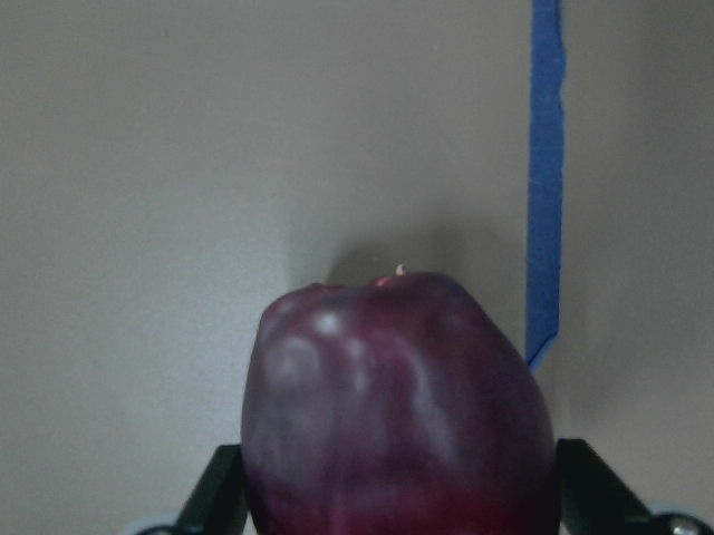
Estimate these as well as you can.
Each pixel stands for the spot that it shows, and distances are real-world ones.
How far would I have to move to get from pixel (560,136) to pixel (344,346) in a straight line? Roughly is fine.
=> Best guess: 9 centimetres.
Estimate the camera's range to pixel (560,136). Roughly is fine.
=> The depth is 15 centimetres.
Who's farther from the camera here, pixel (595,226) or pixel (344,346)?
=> Farther: pixel (595,226)
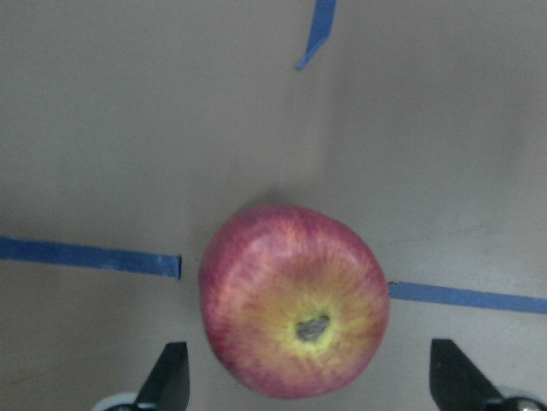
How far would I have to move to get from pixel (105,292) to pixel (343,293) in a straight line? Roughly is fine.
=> Best guess: 11 centimetres.
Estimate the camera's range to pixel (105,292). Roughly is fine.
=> The depth is 18 centimetres.
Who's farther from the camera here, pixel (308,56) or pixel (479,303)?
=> Farther: pixel (479,303)
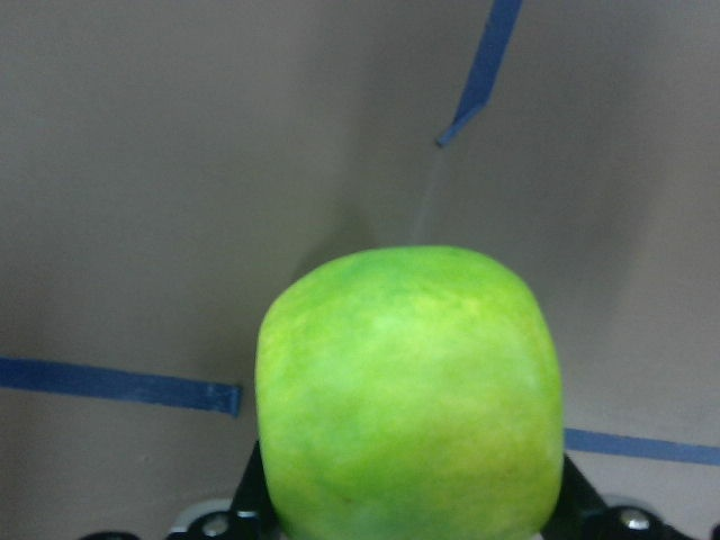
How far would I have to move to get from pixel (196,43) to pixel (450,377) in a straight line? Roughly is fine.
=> Best guess: 11 centimetres.
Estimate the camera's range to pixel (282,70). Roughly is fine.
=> The depth is 15 centimetres.
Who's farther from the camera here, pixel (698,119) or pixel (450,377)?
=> Farther: pixel (698,119)
